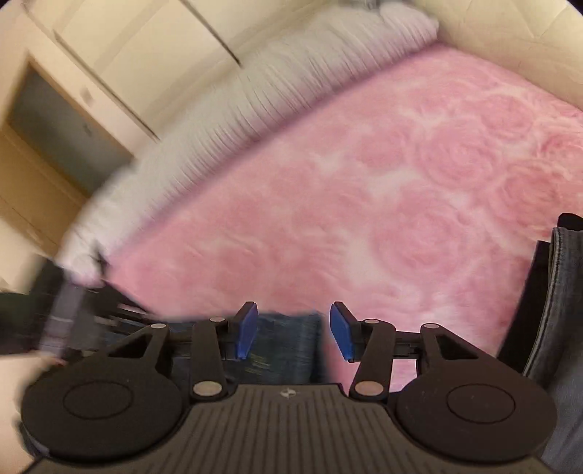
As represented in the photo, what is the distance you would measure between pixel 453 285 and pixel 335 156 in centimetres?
30.9

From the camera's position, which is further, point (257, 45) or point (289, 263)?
point (257, 45)

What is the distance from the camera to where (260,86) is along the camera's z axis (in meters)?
0.606

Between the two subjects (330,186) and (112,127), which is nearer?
(330,186)

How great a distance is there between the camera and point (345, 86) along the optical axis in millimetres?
593

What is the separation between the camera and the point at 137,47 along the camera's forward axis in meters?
1.361

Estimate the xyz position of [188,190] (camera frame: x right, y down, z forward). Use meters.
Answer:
(-0.295, -0.173, 0.756)

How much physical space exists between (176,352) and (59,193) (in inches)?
121.40

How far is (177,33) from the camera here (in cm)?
136.0

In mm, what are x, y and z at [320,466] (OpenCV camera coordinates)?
(6, 38, 36)

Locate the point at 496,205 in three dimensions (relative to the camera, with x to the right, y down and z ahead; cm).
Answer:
(22.7, -4.7, 23.1)

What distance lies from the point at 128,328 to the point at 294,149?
464mm

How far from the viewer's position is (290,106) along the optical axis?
24.47 inches

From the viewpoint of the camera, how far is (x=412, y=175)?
328mm

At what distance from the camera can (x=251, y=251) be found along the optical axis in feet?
1.456

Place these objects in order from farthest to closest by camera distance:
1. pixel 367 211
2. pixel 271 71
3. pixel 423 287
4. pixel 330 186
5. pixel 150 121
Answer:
pixel 150 121, pixel 271 71, pixel 330 186, pixel 367 211, pixel 423 287

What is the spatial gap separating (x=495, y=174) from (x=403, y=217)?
0.133 metres

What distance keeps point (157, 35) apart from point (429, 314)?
2230mm

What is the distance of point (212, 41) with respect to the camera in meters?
1.457

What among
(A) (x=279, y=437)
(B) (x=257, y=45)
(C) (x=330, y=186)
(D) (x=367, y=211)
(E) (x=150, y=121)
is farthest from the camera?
(E) (x=150, y=121)

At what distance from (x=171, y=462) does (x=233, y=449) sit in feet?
0.039

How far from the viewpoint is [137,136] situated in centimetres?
185.1

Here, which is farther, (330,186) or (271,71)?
(271,71)
